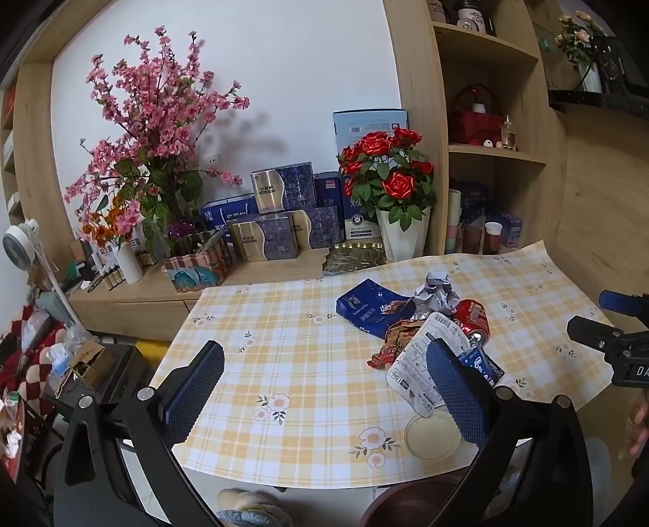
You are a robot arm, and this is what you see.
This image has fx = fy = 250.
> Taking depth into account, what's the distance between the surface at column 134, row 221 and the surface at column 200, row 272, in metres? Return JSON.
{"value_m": 0.291}
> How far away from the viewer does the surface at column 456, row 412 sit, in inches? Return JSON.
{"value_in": 3.0}
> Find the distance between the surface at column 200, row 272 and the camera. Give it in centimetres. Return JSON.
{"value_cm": 77.7}
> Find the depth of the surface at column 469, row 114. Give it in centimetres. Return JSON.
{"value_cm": 64.8}
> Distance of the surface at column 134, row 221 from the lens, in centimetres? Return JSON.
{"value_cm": 57.9}
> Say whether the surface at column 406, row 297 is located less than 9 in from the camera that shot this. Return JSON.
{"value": false}
